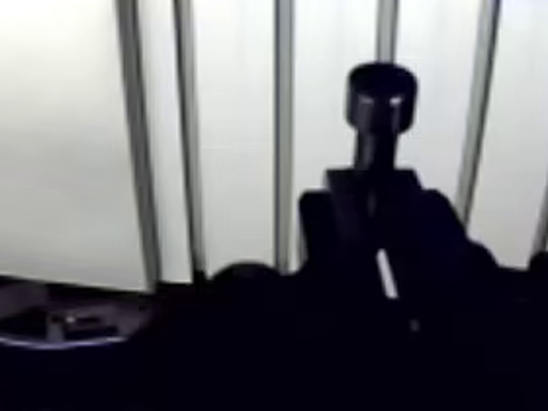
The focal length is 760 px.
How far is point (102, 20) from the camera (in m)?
0.365
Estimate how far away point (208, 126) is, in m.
0.396
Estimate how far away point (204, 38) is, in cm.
37.3
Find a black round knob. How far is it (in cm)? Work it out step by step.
Position in the image: (380, 85)
Edges: (379, 133), (383, 62)
Span in pixels = √((383 - 379)² + (133 - 62)²) = 71 px
Physical span ≈ 1.5 cm
Depth = focal length · physical span / span in pixels = 760 · 1.5 / 71 = 16.1 cm
